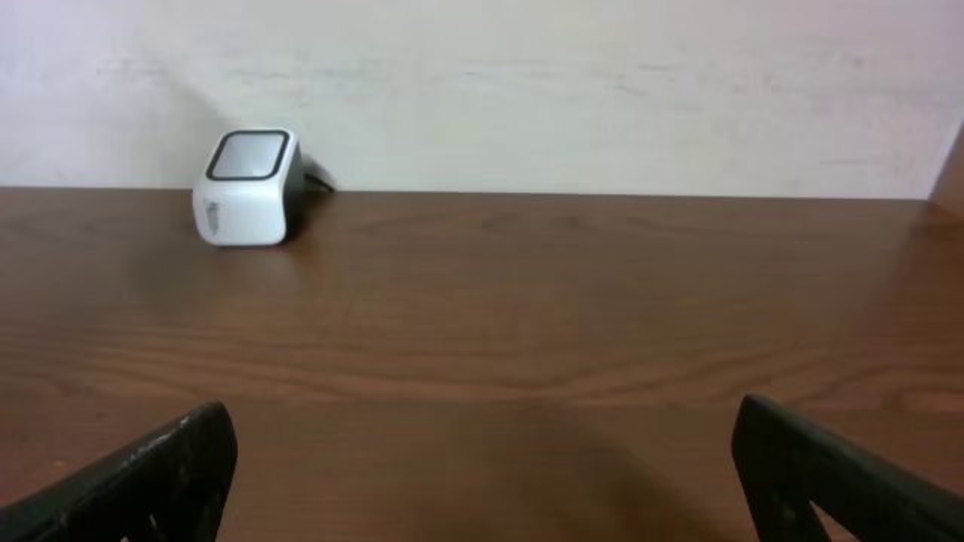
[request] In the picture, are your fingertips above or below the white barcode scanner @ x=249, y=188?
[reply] below
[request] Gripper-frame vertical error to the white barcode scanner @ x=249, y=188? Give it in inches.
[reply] down 2.0 in
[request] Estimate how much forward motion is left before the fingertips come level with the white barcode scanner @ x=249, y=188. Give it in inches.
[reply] 14.7 in
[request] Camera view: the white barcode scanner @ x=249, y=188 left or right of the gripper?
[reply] left
